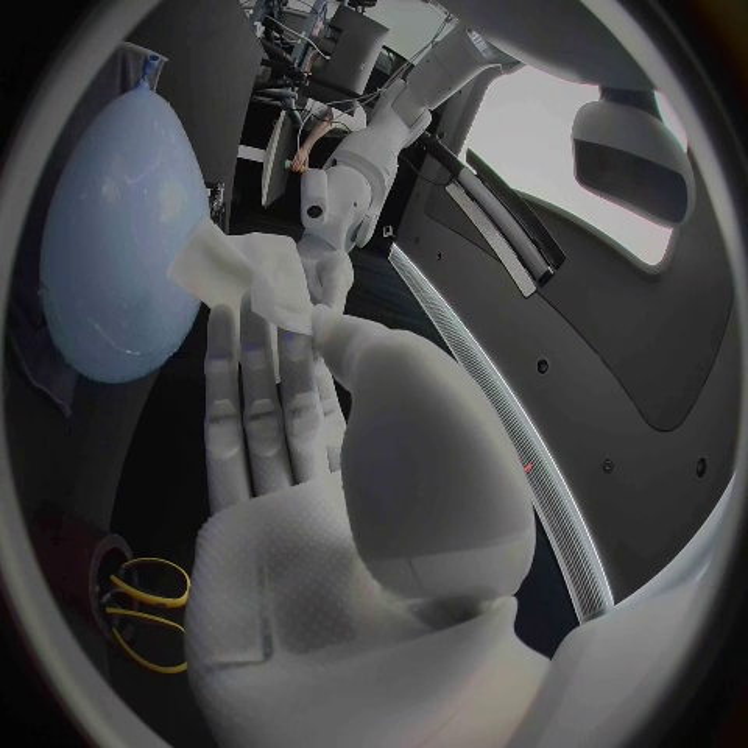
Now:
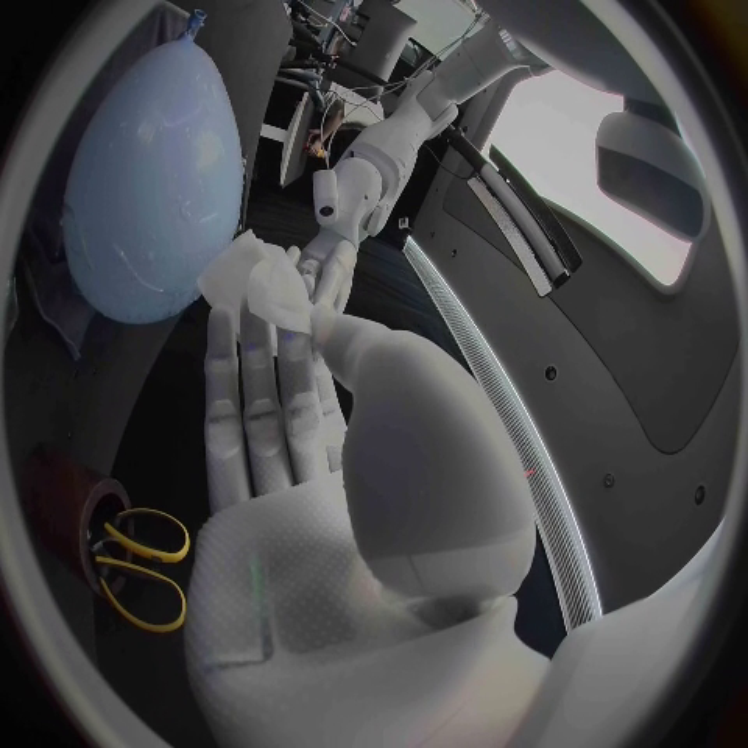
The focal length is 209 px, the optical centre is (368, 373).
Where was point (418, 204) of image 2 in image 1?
[400, 213]
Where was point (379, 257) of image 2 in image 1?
[365, 268]
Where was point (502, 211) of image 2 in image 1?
[482, 214]
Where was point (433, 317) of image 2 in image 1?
[423, 322]
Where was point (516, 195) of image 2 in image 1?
[495, 197]
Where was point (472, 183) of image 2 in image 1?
[451, 189]
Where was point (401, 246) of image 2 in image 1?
[386, 255]
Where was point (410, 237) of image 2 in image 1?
[395, 245]
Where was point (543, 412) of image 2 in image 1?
[537, 405]
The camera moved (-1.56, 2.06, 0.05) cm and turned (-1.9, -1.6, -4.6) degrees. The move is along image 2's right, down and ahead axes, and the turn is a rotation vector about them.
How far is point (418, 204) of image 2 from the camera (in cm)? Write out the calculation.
In image 1: (400, 213)
Lens distortion: too large to triangulate
Estimated depth ≈ 242.9 cm
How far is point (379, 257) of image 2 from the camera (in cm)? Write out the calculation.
In image 1: (365, 268)
Lens distortion: too large to triangulate
Estimated depth ≈ 214.5 cm
